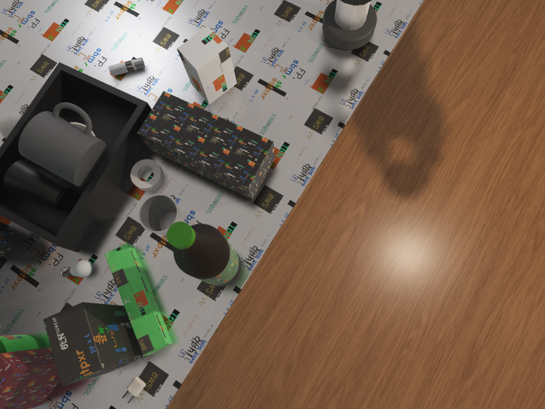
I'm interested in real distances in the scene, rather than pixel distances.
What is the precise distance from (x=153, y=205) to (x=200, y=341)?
10.01 inches

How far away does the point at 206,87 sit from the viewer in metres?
0.817

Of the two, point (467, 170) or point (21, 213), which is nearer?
point (21, 213)

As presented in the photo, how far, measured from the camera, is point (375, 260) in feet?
4.690

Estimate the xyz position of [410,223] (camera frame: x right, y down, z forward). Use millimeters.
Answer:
(467, 66, 1456)

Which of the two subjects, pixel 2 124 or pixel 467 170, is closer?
pixel 2 124

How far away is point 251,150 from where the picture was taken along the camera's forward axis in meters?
0.756

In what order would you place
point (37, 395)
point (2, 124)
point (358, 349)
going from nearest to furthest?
point (37, 395) < point (2, 124) < point (358, 349)

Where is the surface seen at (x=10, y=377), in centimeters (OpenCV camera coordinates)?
(-35.9, 23.7, 59.0)

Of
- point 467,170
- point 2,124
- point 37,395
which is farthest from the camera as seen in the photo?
point 467,170

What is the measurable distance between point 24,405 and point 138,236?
12.56 inches

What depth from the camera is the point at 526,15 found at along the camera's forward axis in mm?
1646

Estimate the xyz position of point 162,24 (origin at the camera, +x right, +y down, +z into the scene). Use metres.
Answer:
(-0.238, -0.388, 0.929)

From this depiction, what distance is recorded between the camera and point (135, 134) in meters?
0.808

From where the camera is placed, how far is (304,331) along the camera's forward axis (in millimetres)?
1381

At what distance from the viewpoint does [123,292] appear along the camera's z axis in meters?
0.746

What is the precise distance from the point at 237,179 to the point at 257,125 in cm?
16.4

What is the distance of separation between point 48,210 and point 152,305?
29.0cm

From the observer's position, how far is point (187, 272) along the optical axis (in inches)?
23.47

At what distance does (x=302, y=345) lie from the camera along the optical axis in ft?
4.496

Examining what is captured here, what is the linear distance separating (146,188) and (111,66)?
278 millimetres

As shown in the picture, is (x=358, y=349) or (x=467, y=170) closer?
(x=358, y=349)

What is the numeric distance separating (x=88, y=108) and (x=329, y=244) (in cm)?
87.0
